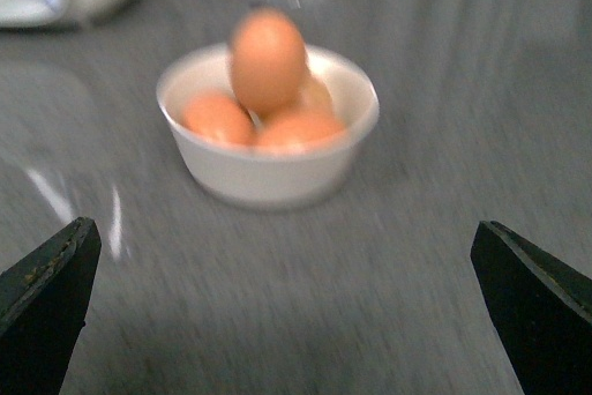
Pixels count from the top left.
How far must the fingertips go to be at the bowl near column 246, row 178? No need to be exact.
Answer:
That's about 0.12 metres.
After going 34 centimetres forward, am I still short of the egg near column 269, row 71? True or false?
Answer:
False.
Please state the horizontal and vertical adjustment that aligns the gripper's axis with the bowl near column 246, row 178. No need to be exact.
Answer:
Move the gripper 0.01 metres left and 0.06 metres down.
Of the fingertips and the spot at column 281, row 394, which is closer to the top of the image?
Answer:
The fingertips are closer to the top edge than the spot at column 281, row 394.
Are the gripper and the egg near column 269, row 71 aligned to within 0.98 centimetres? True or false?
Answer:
False.
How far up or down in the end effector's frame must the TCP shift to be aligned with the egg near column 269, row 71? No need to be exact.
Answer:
The TCP, moving up or down in the gripper's frame to center on the egg near column 269, row 71, needs to go 0.02 metres down.
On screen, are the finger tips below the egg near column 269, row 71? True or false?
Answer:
True.
